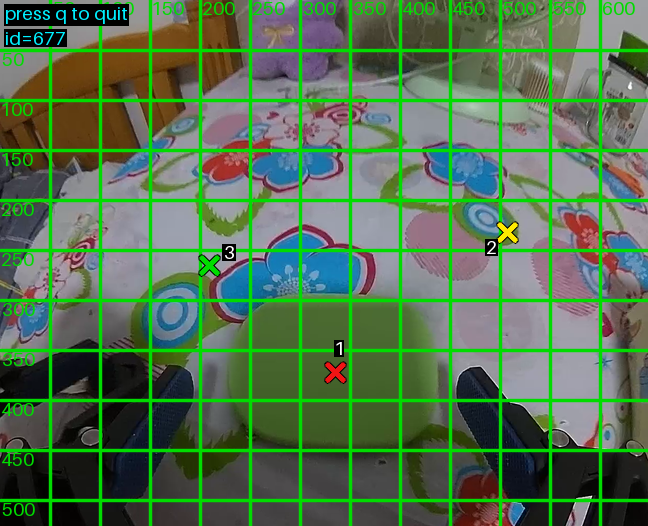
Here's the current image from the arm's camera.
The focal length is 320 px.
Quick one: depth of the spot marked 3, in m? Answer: 0.177 m
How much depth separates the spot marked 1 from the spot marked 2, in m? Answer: 0.064 m
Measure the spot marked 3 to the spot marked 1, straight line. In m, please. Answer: 0.098 m
